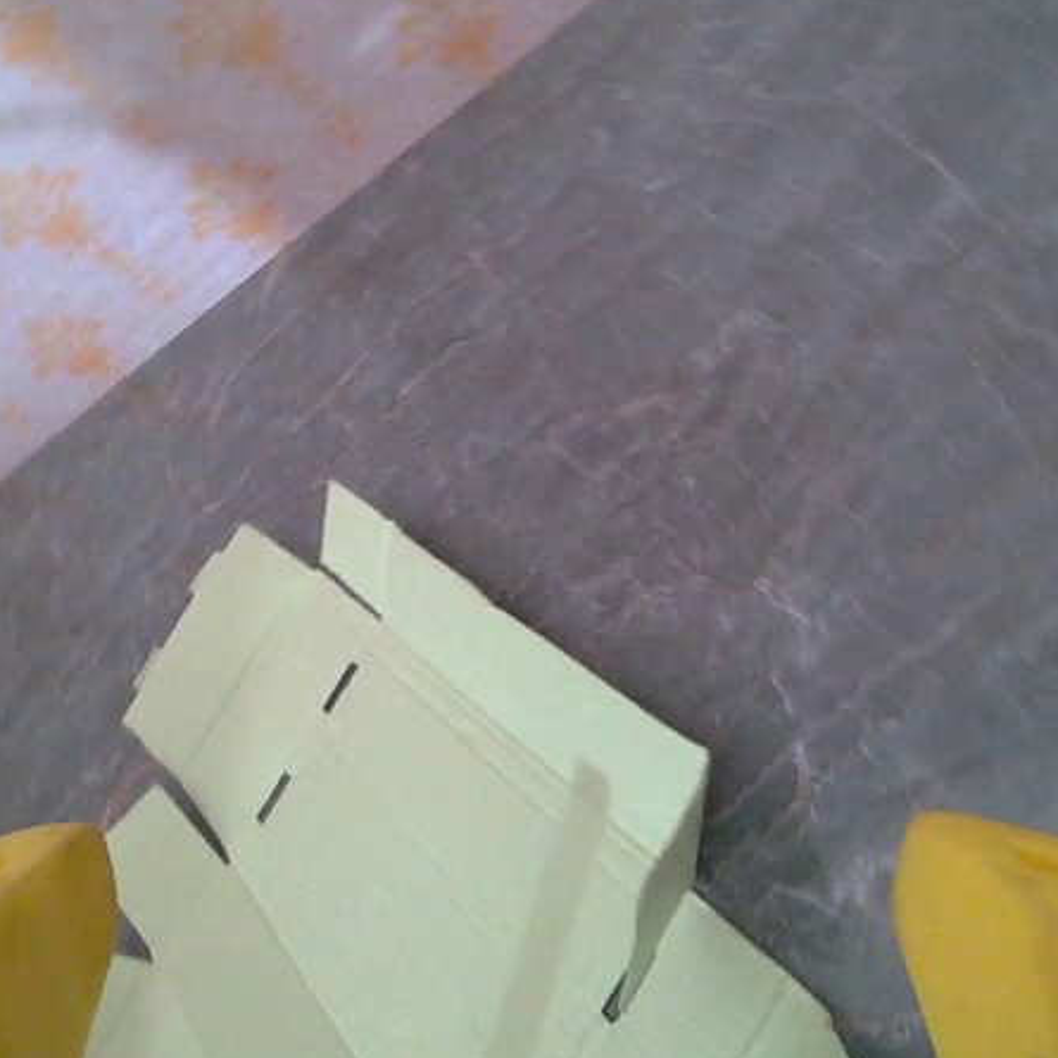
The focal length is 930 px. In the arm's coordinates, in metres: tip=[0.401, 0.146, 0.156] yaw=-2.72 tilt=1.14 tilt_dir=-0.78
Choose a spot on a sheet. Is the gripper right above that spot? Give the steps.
Sheet: at (441, 828)
Where the gripper would land: (926, 972)
Error right in the image: about -0.128 m
Error up in the image: about 0.047 m
Image right, in the arm's axes = (cos(yaw), sin(yaw)) = (cos(-2.72), sin(-2.72)) = (-0.912, -0.409)
Image up, in the arm's axes = (-sin(yaw), cos(yaw)) = (0.409, -0.912)
Move = error right * image right + error up * image up = -0.128 * (-0.912, -0.409) + 0.047 * (0.409, -0.912) = (0.136, 0.009) m
New position = tip + move = (0.401, 0.146) + (0.136, 0.009) = (0.537, 0.155) m
Distance to move = sqrt(0.136^2 + 0.009^2) = 0.136 m
Lined up (within 0.02 m)? 0.136 >= 0.02, so no
